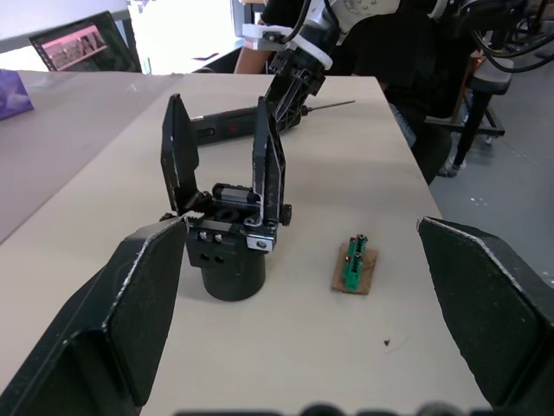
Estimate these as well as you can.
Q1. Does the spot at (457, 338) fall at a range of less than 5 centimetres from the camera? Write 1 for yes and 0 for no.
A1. 0

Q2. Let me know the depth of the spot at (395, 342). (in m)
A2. I'd say 0.215 metres.

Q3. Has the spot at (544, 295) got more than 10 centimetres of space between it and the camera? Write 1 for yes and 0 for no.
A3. 0

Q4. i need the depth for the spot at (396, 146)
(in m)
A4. 0.439 metres from the camera.

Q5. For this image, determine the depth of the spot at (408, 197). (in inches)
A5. 13.6 inches or so.

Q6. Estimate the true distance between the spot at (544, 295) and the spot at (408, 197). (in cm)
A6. It's about 29.7 centimetres.

